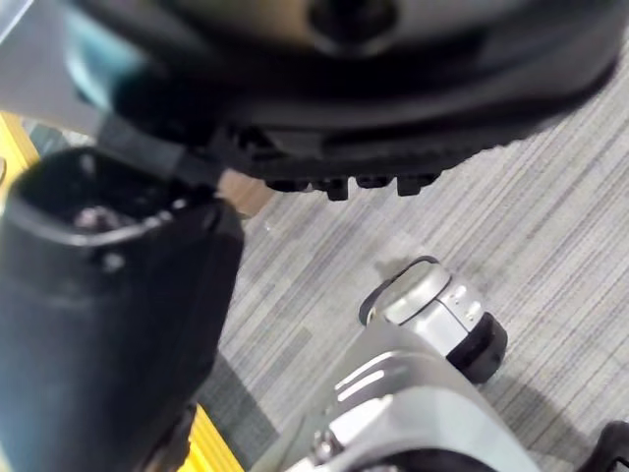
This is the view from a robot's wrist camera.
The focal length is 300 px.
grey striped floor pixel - (510,226)
